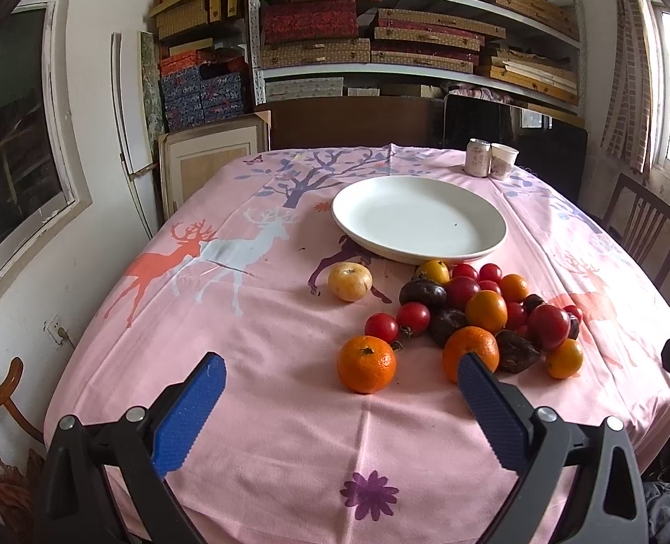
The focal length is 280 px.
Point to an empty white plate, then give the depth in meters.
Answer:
(419, 219), 0.417 meters

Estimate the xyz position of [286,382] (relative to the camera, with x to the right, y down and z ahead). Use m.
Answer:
(-0.039, 0.088, 0.213)

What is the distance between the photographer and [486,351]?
0.601 ft

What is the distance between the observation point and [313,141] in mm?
1318

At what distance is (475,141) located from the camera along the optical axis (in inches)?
23.60

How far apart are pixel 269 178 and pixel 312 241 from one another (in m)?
0.307

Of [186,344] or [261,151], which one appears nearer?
[186,344]

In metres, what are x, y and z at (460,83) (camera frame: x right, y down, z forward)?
(0.670, -1.020, 1.164)

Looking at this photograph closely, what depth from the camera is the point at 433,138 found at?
1.263 meters

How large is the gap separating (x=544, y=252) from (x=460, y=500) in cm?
37.5

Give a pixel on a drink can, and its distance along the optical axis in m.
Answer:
(477,157), 0.591 m

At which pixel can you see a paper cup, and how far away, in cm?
(503,159), 56.7 cm

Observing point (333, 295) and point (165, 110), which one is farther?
point (165, 110)

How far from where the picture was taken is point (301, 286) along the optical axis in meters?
0.314

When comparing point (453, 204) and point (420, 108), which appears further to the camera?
point (420, 108)

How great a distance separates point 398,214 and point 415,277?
18.2cm

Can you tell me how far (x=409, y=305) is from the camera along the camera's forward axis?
0.805 ft

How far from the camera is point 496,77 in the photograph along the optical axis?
3.309ft

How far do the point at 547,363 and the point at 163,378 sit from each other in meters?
0.340

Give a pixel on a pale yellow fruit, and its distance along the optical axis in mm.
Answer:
(350,281), 276 mm

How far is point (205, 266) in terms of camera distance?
0.345 m
